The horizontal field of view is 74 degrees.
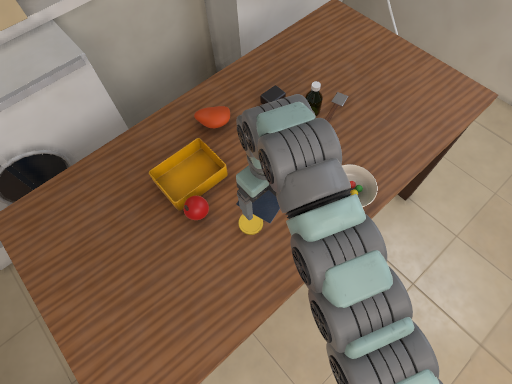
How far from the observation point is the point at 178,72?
2122mm

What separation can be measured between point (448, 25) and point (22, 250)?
8.587ft

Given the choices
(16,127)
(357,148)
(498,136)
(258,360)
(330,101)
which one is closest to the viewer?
(357,148)

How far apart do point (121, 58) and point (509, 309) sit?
233.3cm

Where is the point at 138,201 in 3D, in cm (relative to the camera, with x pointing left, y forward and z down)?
(37.3, 106.9, 3.0)

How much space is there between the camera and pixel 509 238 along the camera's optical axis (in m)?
1.80

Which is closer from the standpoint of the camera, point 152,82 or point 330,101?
point 330,101

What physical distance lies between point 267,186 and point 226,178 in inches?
19.12

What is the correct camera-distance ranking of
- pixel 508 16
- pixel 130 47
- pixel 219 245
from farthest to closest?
pixel 508 16, pixel 130 47, pixel 219 245

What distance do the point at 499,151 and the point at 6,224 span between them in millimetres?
2496

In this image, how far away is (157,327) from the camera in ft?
2.93

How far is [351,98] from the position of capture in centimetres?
123.9

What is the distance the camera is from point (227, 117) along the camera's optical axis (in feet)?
3.79

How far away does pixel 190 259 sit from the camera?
97.6cm

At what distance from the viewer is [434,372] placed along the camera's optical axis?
351 millimetres

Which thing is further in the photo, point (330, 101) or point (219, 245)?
point (330, 101)

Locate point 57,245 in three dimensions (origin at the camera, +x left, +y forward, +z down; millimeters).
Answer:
(595, 1009, 160)

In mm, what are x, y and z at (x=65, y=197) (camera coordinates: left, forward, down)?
(614, 1084, 18)

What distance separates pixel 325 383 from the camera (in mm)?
1514

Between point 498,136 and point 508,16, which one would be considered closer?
point 508,16

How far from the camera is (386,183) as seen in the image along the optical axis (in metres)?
1.07

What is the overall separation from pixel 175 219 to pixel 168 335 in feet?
1.08

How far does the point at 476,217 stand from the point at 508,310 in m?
0.49
